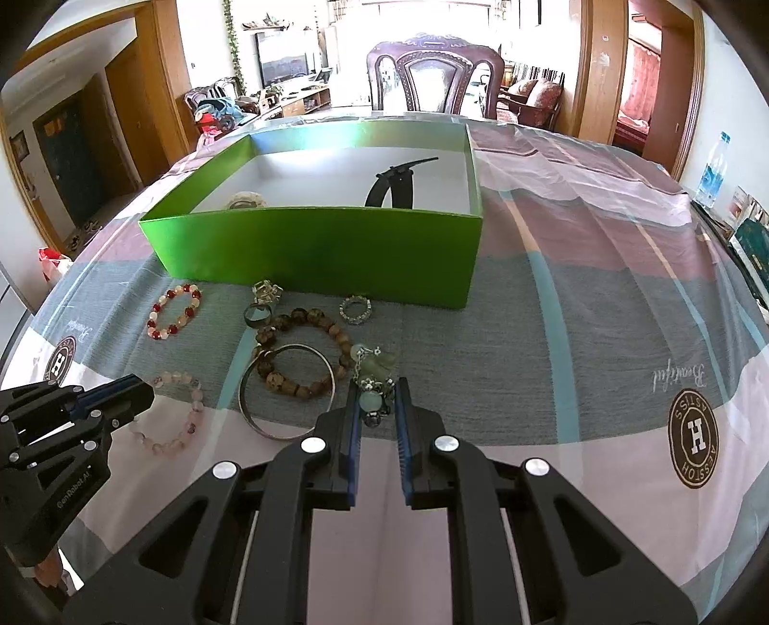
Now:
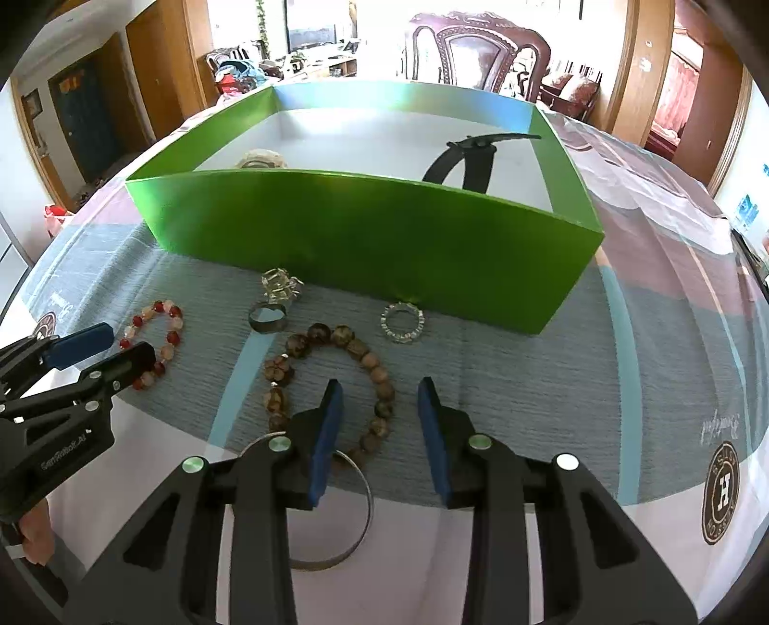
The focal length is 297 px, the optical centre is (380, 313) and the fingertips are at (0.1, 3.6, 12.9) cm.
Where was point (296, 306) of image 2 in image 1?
[279, 307]
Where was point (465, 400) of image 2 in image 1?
[405, 360]
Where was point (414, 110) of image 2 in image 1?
[366, 146]
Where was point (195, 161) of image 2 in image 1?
[192, 204]
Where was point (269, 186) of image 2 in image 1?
[254, 223]
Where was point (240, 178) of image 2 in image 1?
[232, 217]
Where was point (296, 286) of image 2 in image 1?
[277, 291]
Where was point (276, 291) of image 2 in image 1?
[263, 296]
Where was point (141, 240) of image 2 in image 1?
[152, 270]
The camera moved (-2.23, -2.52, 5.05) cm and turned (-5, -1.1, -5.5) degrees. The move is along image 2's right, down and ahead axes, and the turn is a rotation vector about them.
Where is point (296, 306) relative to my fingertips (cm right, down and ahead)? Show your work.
In image 1: (279, 307)
Lens distortion: small
Corrected for the turn = (279, 307) rotated by (5, 1.1, 5.5) degrees = (287, 272)
Parallax in y = 272 - 306 = -34 px
Pixels from centre = 272 - 313 = -41 px
Depth = (focal length · move down - pixels from centre · move ahead) / parallax = (297 · (-2.52) - (-41) · 5.05) / (-34) = (-748.44 - (-207.05)) / (-34) = -541.39 / (-34) = 15.9 cm
Right of the camera = (x - centre x) · depth / focal length = (296 - 380) · 15.9 / 297 = -4.5 cm
Down from the camera = (y - centre y) · depth / focal length = (306 - 313) · 15.9 / 297 = -0.4 cm
Offset = (right, down, depth) - fingertips = (-4.5, -0.4, 15.9) - (0.1, 3.6, 12.9) = (-4.6, -4.0, 3.0) cm
Between the fingers? no
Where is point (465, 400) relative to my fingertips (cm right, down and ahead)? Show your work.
In image 1: (405, 360)
Lens distortion: small
Corrected for the turn = (405, 360) rotated by (5, 1.1, 5.5) degrees = (407, 336)
Parallax in y = 336 - 400 = -64 px
Pixels from centre = 336 - 313 = 23 px
Depth = (focal length · move down - pixels from centre · move ahead) / parallax = (297 · (-2.52) - 23 · 5.05) / (-64) = (-748.44 - 116.15) / (-64) = -864.59 / (-64) = 13.5 cm
Right of the camera ≈ 4.2 cm
Down from the camera ≈ 4.2 cm
Offset = (right, down, depth) - fingertips = (4.2, 4.2, 13.5) - (0.1, 3.6, 12.9) = (4.1, 0.6, 0.6) cm
Between the fingers? maybe
